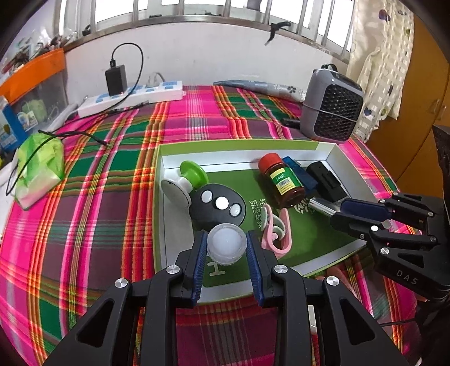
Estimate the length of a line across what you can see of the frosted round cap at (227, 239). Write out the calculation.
Real span ≈ 2.9 cm
Edges: (227, 223), (227, 265)
Span in pixels = 265 - 223 = 42 px
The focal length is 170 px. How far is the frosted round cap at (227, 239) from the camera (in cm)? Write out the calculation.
Depth = focal length × real span / span in pixels = 170 × 2.9 / 42 = 11.7 cm
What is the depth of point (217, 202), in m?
0.135
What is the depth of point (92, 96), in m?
0.380
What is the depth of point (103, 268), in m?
0.111
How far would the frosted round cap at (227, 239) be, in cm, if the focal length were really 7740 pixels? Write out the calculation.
Depth = focal length × real span / span in pixels = 7740 × 2.9 / 42 = 534.4 cm
